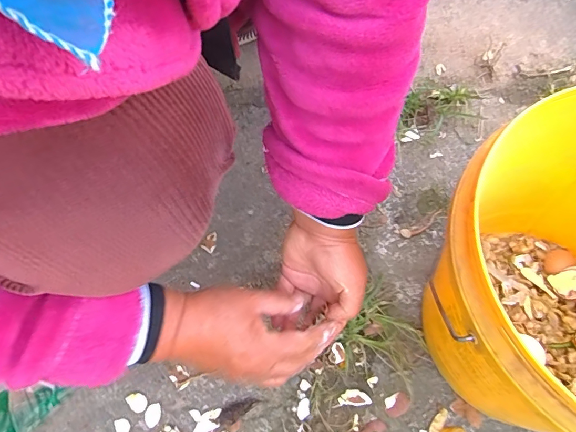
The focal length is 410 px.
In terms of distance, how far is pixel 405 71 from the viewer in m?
0.275

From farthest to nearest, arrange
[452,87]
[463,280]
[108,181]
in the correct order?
[452,87] > [463,280] > [108,181]

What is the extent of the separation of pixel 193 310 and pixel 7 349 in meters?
0.122

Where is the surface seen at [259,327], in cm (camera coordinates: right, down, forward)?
(-2.3, 9.3, 34.7)

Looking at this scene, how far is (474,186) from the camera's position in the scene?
27.1 cm

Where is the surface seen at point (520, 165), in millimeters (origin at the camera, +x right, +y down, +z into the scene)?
(237, -51, 404)

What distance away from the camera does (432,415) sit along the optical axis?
44.3cm

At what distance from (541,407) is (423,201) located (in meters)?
0.349

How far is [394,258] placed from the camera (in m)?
0.525

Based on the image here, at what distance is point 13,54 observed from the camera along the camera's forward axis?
10.7 centimetres

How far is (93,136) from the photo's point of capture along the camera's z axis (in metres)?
0.185

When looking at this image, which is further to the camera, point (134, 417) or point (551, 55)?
point (551, 55)

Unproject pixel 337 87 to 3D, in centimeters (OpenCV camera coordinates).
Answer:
(3.3, -8.6, 27.4)

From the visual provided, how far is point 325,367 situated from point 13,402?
0.324 metres

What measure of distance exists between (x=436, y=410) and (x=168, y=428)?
0.295 metres

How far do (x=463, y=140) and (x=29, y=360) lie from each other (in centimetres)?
56.3

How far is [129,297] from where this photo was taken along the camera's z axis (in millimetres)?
316

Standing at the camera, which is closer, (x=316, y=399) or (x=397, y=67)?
(x=397, y=67)

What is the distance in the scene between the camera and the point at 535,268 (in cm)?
47.5

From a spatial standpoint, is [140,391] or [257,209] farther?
[257,209]

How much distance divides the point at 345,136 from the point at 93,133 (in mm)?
172

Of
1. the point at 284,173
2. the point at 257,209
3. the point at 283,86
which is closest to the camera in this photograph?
the point at 283,86

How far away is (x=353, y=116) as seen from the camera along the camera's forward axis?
28.6 cm
